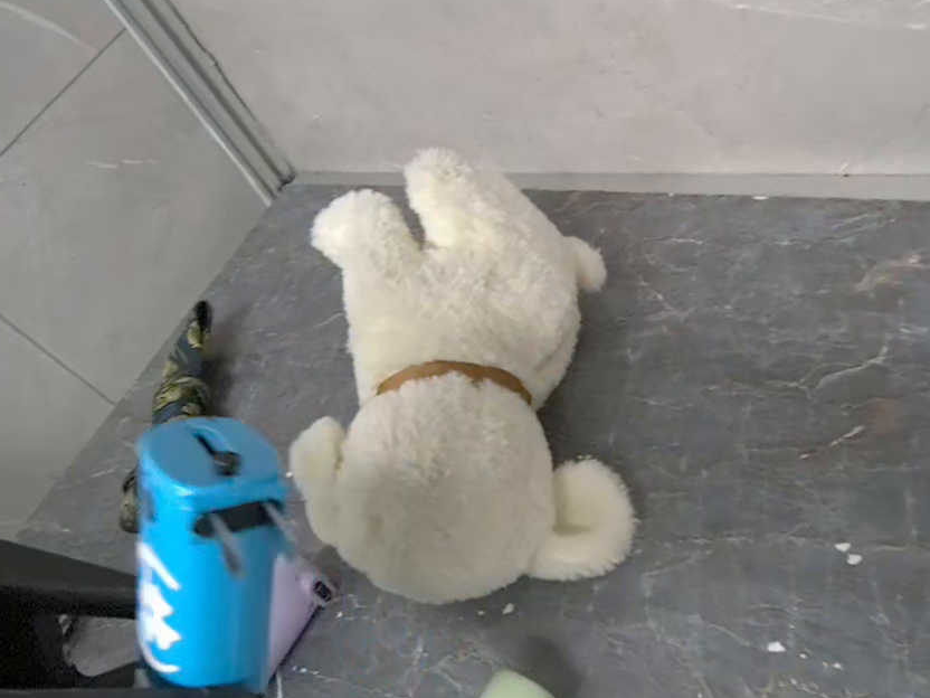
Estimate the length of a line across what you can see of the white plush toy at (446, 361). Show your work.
True span ≈ 23.3 cm
Endpoints: (422, 153), (473, 597)
Apparent span = sqrt((473 - 422)^2 + (597 - 153)^2) = 447 px
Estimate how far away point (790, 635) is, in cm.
32.9
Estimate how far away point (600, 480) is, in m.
0.388
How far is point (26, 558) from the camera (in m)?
0.219
